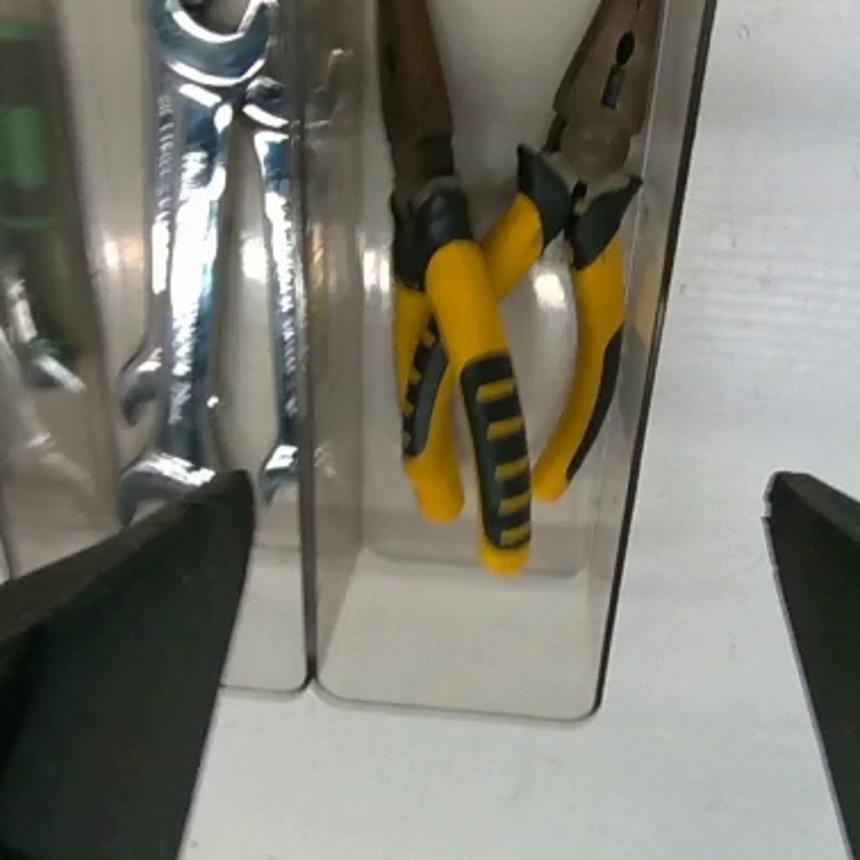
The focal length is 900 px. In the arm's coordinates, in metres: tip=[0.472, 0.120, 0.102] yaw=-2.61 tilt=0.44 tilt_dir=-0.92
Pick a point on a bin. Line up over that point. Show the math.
Bin: pixel (465, 633)
Where the gripper would land: (533, 276)
Gap right in the picture: about -0.023 m
Gap up in the picture: about -0.127 m
Picture right, in the arm's axes = (cos(yaw), sin(yaw)) = (cos(-2.61), sin(-2.61)) = (-0.862, -0.507)
Picture up, in the arm's axes = (-sin(yaw), cos(yaw)) = (0.507, -0.862)
Move = gap right * picture right + gap up * picture up = -0.023 * (-0.862, -0.507) + (-0.127) * (0.507, -0.862) = (-0.045, 0.121) m
Target = tip + move = (0.472, 0.120) + (-0.045, 0.121) = (0.427, 0.241) m
Length of the move = sqrt((-0.045)^2 + 0.121^2) = 0.129 m
Already lined up (within 0.02 m)? 0.129 >= 0.02, so no
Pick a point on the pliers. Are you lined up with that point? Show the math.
Pliers: pixel (488, 326)
Where the gripper would land: (533, 276)
Gap right in the picture: about -0.010 m
Gap up in the picture: about 0.000 m
Picture right, in the arm's axes = (cos(yaw), sin(yaw)) = (cos(-2.61), sin(-2.61)) = (-0.862, -0.507)
Picture up, in the arm's axes = (-sin(yaw), cos(yaw)) = (0.507, -0.862)
Move = gap right * picture right + gap up * picture up = -0.010 * (-0.862, -0.507) + 0.000 * (0.507, -0.862) = (0.009, 0.005) m
Target = tip + move = (0.472, 0.120) + (0.009, 0.005) = (0.481, 0.125) m
Length of the move = sqrt(0.009^2 + 0.005^2) = 0.010 m
Lined up (within 0.02 m)? 0.010 < 0.02, so yes
